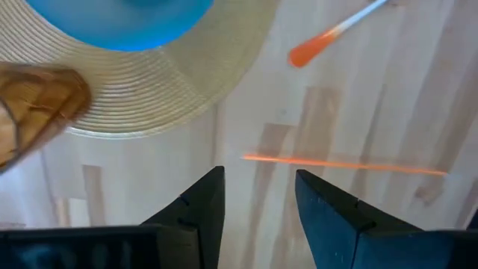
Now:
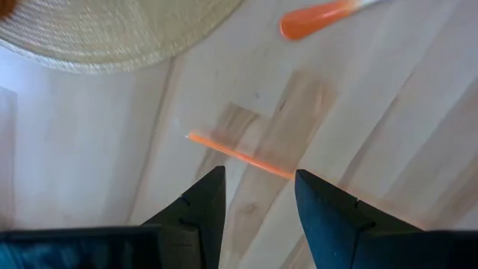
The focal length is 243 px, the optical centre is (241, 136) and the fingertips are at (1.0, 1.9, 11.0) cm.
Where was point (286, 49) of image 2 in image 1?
[297, 74]
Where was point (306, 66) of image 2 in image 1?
[314, 81]
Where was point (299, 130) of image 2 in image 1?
[321, 128]
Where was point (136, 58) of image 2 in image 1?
[189, 113]
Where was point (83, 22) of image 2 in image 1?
[143, 99]
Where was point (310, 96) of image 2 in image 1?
[322, 101]
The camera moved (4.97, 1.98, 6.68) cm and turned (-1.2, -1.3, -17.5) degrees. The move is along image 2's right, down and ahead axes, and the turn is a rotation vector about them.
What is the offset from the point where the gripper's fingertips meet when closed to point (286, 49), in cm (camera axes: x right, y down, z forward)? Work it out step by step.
In image 1: (297, 74)
Lens distortion: small
Without the rotation = (297, 74) rotated by (1.2, 1.3, 17.5) degrees = (320, 89)
Disparity in y = 89 − 49 = 40 px
Pixels from centre = 89 − 136 = -47 px
Depth = (focal length × move down − pixels from centre × move ahead) / disparity = (243 × 1.98 − (-47) × 6.68) / 40 = (481.14 − (-313.96)) / 40 = 795.1 / 40 = 19.9 cm
Right of the camera = (x − centre x) × depth / focal length = (286 − 241) × 19.9 / 243 = 3.7 cm
Down from the camera = (y − centre y) × depth / focal length = (49 − 136) × 19.9 / 243 = -7.1 cm
From the fingertips = (right, down, depth) − fingertips = (3.7, -7.1, 19.9) − (1.0, 1.9, 11.0) = (2.7, -9.0, 8.9) cm
Between the fingers? no
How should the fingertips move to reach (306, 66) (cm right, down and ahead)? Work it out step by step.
In image 1: (314, 81)
Lens distortion: small
Without the rotation = (314, 81) rotated by (1.2, 1.3, 17.5) degrees = (334, 101)
Disparity in y = 101 − 66 = 35 px
Pixels from centre = 101 − 136 = -35 px
Depth = (focal length × move down − pixels from centre × move ahead) / disparity = (243 × 1.98 − (-35) × 6.68) / 35 = (481.14 − (-233.8)) / 35 = 714.94 / 35 = 20.4 cm
Right of the camera = (x − centre x) × depth / focal length = (306 − 241) × 20.4 / 243 = 5.5 cm
Down from the camera = (y − centre y) × depth / focal length = (66 − 136) × 20.4 / 243 = -5.9 cm
From the fingertips = (right, down, depth) − fingertips = (5.5, -5.9, 20.4) − (1.0, 1.9, 11.0) = (4.5, -7.8, 9.4) cm
Between the fingers? no
